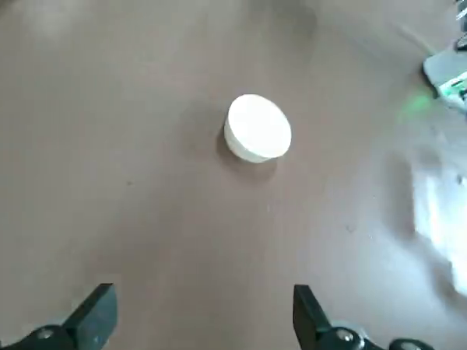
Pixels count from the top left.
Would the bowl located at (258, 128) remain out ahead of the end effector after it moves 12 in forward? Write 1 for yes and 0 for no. 1
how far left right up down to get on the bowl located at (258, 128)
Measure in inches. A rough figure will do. 3 in right and 4 in up
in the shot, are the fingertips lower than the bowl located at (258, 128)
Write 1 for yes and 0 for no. 1
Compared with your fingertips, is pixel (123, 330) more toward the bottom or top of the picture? bottom
